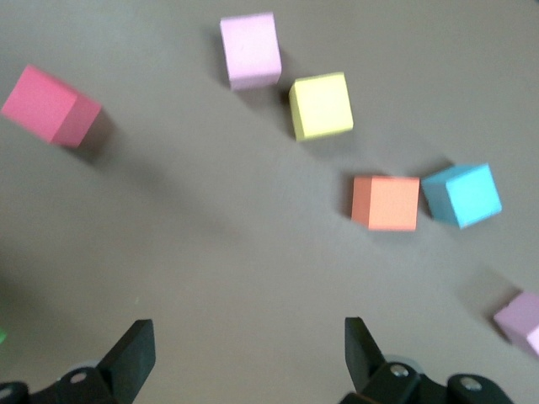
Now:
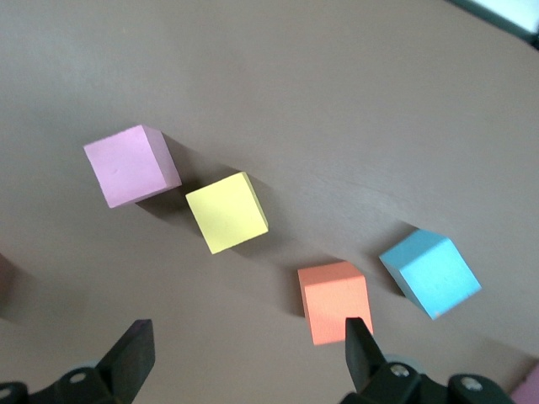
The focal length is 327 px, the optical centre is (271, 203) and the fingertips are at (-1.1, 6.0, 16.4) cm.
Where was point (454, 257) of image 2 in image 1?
[487, 180]
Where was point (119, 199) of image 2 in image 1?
[239, 71]
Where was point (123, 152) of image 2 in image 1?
[251, 33]
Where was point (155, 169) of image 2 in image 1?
[274, 52]
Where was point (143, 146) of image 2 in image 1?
[269, 31]
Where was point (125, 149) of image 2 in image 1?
[254, 30]
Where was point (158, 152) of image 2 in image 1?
[277, 41]
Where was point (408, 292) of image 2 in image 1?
[442, 208]
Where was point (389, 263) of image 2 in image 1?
[431, 182]
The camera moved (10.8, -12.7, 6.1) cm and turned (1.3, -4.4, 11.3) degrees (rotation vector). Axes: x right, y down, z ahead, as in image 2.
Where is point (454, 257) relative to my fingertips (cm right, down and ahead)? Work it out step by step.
Same point in image 1: (487, 180)
Lens distortion: small
Without the rotation = (487, 180) rotated by (-1.3, 4.4, -11.3) degrees = (516, 140)
Parallax in y = 140 - 257 = -117 px
Pixels from centre = 140 - 203 = -63 px
Depth = (focal length × move down - pixels from centre × move ahead) / parallax = (327 × (-12.7) - (-63) × 6.1) / (-117) = (-4152.9 - (-384.3)) / (-117) = -3768.6 / (-117) = 32.2 cm
Right of the camera ≈ 18.2 cm
Down from the camera ≈ 5.4 cm
Offset = (right, down, depth) - fingertips = (18.2, 5.4, 32.2) - (-1.1, 6.0, 16.4) = (19.3, -0.6, 15.8) cm
Between the fingers? no
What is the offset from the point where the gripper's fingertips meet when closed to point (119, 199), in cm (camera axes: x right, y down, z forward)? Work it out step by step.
Same point in image 1: (239, 71)
Lens distortion: small
Without the rotation = (239, 71) rotated by (-1.3, 4.4, -11.3) degrees = (240, 87)
Parallax in x = 240 - 119 = 121 px
Pixels from centre = 240 - 271 = -31 px
Depth = (focal length × move right - pixels from centre × move ahead) / parallax = (327 × 10.8 - (-31) × 6.1) / 121 = (3531.6 - (-189.1)) / 121 = 3720.7 / 121 = 30.7 cm
Right of the camera = (x - centre x) × depth / focal length = (119 - 271) × 30.7 / 327 = -14.3 cm
Down from the camera = (y - centre y) × depth / focal length = (199 - 203) × 30.7 / 327 = -0.4 cm
Offset = (right, down, depth) - fingertips = (-14.3, -0.4, 30.7) - (-1.1, 6.0, 16.4) = (-13.2, -6.4, 14.3) cm
Between the fingers? no
